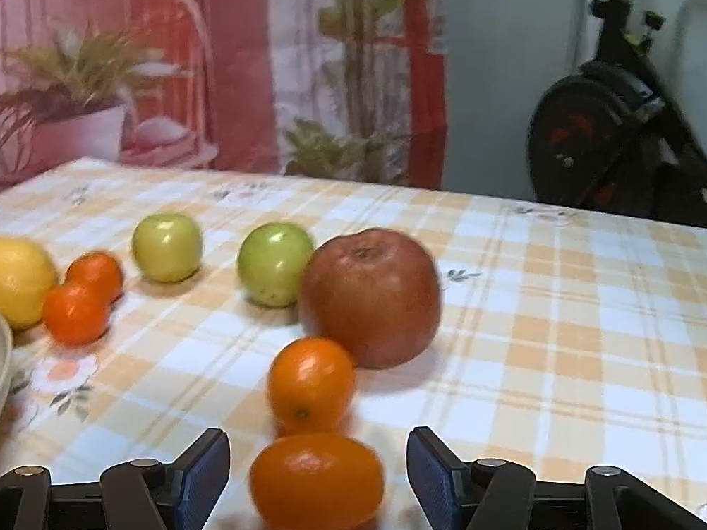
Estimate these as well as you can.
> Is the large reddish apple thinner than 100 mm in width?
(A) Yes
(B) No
(A)
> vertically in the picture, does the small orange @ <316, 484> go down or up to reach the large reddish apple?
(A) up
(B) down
(A)
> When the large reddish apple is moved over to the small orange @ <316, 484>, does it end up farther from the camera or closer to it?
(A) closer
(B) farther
(A)
